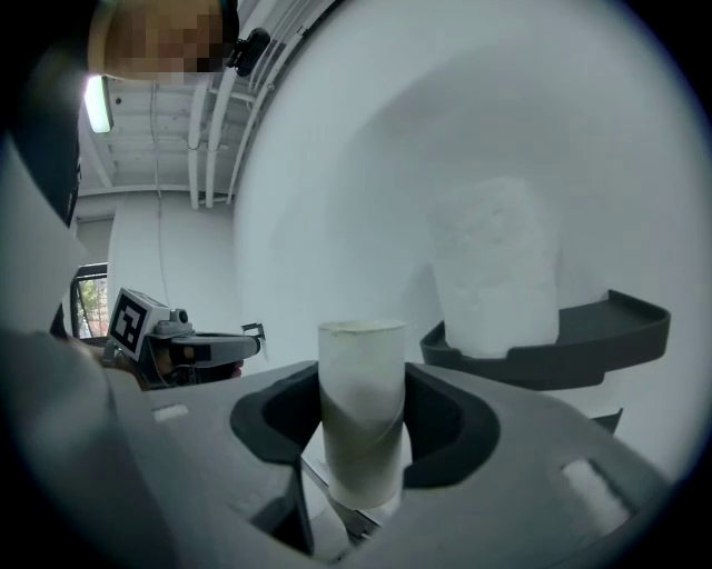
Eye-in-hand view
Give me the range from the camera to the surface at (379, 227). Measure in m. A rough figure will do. 0.23 metres
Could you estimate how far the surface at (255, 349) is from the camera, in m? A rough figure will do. 0.19 metres
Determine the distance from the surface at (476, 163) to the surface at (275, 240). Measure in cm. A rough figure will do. 58 centimetres
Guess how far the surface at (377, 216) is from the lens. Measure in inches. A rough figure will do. 9 inches
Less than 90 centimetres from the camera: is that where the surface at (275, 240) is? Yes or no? yes
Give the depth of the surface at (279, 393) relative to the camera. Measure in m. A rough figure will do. 0.06 metres
